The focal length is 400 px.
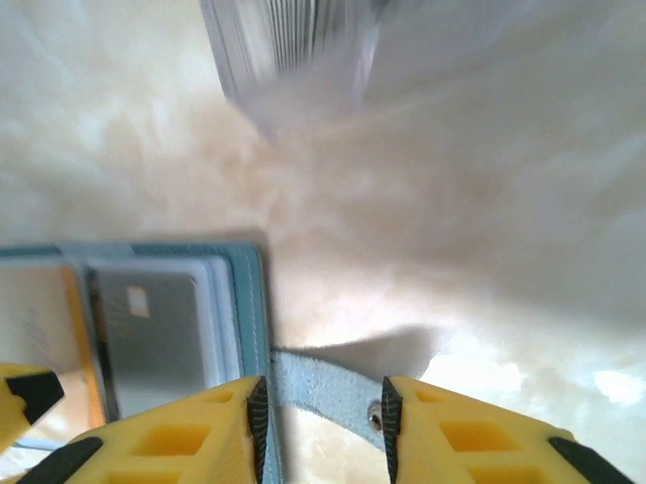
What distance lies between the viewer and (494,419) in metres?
0.07

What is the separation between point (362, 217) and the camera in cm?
12.5

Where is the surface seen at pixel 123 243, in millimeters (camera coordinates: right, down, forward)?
(-82, -1, 162)

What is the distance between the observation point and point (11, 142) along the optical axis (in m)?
0.17

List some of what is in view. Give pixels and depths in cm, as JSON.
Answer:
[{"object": "grey card", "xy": [151, 333], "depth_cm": 15.0}]

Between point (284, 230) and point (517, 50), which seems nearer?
point (517, 50)

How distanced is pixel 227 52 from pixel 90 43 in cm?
6.1

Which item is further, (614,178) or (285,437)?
(285,437)

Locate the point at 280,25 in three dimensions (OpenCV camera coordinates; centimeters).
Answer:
(-1.3, -6.8, 12.2)

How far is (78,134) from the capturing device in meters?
0.16

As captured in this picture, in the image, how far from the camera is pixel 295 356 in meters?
0.14

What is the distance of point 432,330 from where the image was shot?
0.12m

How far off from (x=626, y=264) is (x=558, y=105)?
0.04m

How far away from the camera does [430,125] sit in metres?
0.11

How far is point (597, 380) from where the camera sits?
0.11 metres

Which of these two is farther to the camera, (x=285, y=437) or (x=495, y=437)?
(x=285, y=437)

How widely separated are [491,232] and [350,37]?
70 millimetres

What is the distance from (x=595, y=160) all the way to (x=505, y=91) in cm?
2.9
